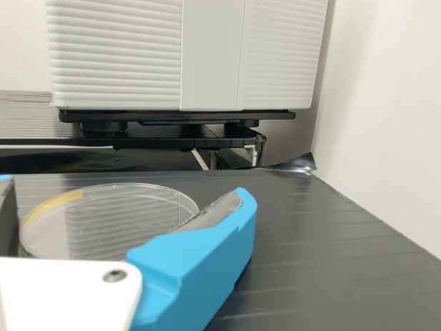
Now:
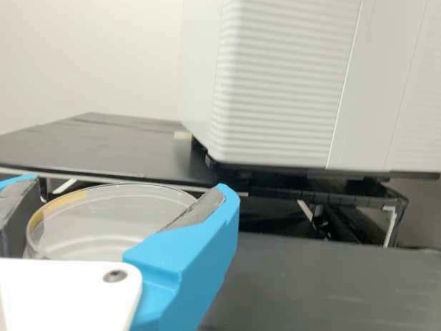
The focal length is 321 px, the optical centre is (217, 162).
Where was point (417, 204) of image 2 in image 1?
[283, 142]
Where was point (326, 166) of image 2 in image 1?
[180, 109]
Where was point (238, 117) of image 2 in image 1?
[72, 60]
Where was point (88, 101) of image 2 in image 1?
out of view
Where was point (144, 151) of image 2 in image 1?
[4, 114]
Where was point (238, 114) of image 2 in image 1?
[71, 57]
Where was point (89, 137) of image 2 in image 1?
out of view
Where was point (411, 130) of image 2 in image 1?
[255, 69]
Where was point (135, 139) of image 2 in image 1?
out of view
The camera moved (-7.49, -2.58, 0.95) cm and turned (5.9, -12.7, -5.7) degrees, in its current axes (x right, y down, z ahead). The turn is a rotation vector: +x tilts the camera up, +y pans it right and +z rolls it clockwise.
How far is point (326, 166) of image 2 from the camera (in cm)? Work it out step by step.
In image 1: (180, 109)
Lens distortion: small
Without the rotation = (180, 109) rotated by (-5.9, 12.7, 5.7) degrees = (255, 143)
Disparity in x = 255 - 326 = -71 px
Pixels from centre = 255 - 217 = 38 px
Depth = (focal length * move right - pixels from centre * move ahead) / disparity = (321 * (-7.49) - 38 * 0.95) / (-71) = (-2404.29 - 36.1) / (-71) = -2440.39 / (-71) = 34.4 cm
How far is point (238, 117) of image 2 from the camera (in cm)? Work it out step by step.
In image 1: (72, 60)
Lens distortion: small
Without the rotation = (72, 60) rotated by (-5.9, 12.7, 5.7) degrees = (162, 92)
Disparity in x = 162 - 238 = -76 px
Pixels from centre = 162 - 217 = -55 px
Depth = (focal length * move right - pixels from centre * move ahead) / disparity = (321 * (-7.49) - (-55) * 0.95) / (-76) = (-2404.29 - (-52.25)) / (-76) = -2352.04 / (-76) = 30.9 cm
